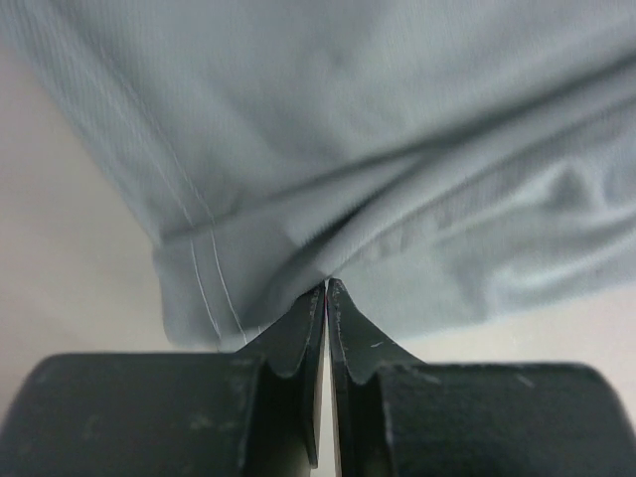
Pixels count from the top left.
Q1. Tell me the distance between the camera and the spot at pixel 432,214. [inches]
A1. Around 6.0 inches

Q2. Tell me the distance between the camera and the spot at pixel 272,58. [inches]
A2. Around 4.7 inches

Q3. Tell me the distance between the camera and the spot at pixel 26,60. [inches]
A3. Around 4.4 inches

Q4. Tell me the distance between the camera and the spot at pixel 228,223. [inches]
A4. Around 5.8 inches

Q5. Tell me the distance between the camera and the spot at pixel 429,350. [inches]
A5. Around 7.8 inches

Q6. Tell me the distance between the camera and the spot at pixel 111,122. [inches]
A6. Around 4.8 inches

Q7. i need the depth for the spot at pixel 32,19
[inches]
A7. Around 4.1 inches

